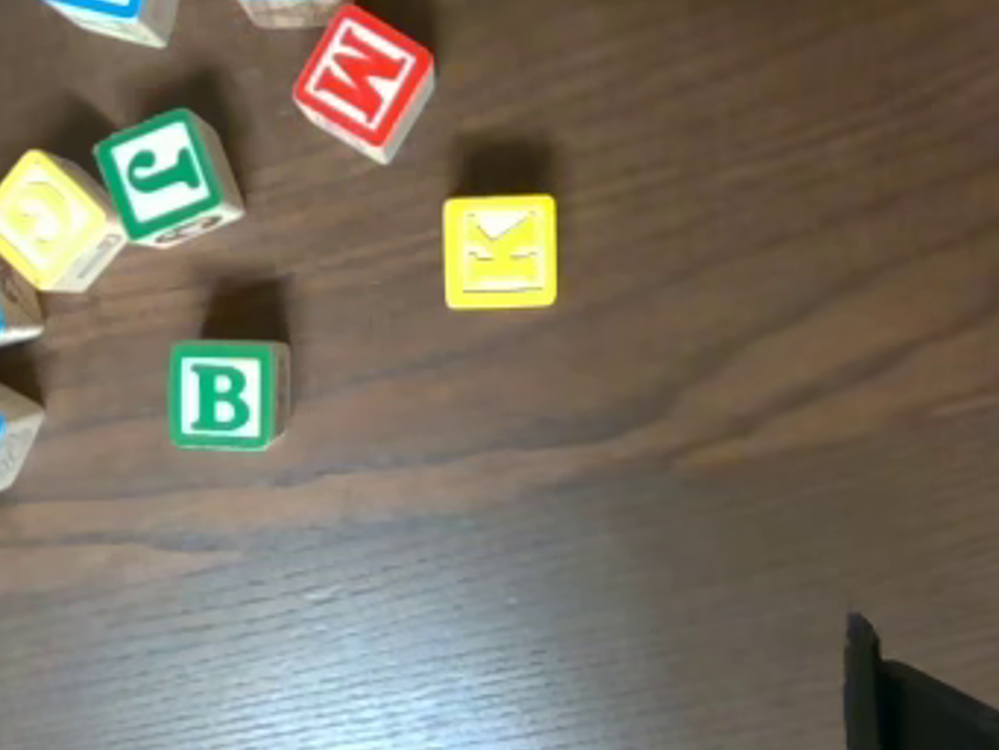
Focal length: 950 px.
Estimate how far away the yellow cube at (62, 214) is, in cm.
27.7
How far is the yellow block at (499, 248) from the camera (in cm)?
25.4
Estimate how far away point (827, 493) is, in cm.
29.1
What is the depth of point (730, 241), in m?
0.29
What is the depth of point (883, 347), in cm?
28.5
